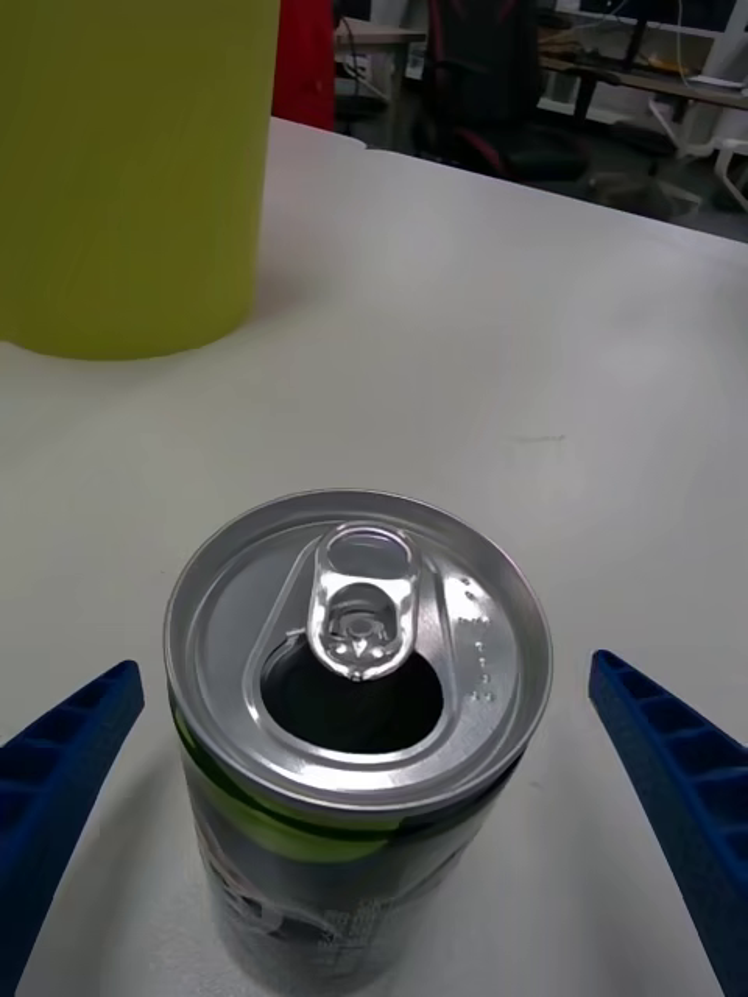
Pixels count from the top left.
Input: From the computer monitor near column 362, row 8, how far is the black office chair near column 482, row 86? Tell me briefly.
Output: It comes to 1.144 metres.
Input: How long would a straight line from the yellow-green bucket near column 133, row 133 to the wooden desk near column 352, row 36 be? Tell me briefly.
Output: ~2.936 metres
